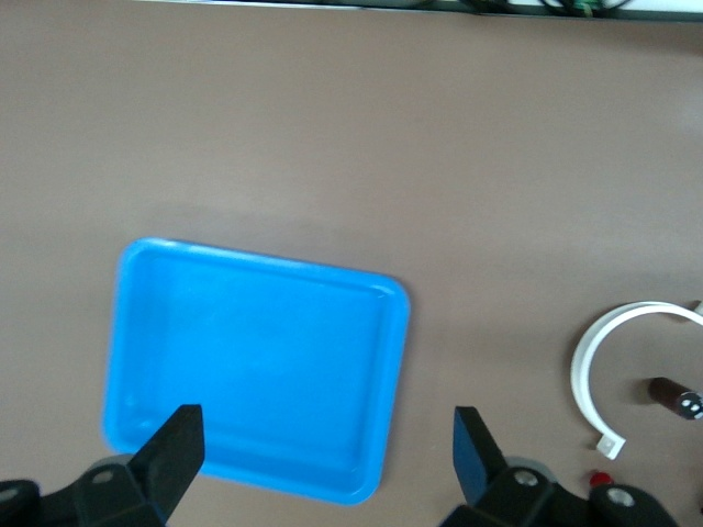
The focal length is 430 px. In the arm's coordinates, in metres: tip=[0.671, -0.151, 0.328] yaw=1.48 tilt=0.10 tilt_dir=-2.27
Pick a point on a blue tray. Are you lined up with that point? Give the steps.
Blue tray: at (287, 346)
Where the gripper would land: (370, 313)
Error right in the picture ≈ -0.099 m
Error up in the picture ≈ -0.039 m
Picture right, in the arm's axes = (cos(yaw), sin(yaw)) = (cos(1.48), sin(1.48)) = (0.091, 0.996)
Picture up, in the arm's axes = (-sin(yaw), cos(yaw)) = (-0.996, 0.091)
Move = error right · picture right + error up · picture up = -0.099 · (0.091, 0.996) + (-0.039) · (-0.996, 0.091) = (0.030, -0.102) m
New position = tip + move = (0.671, -0.151) + (0.030, -0.102) = (0.701, -0.253) m
Distance to move = √(0.030² + (-0.102)²) = 0.106 m
Lined up (within 0.02 m)? 0.106 ≥ 0.02, so no
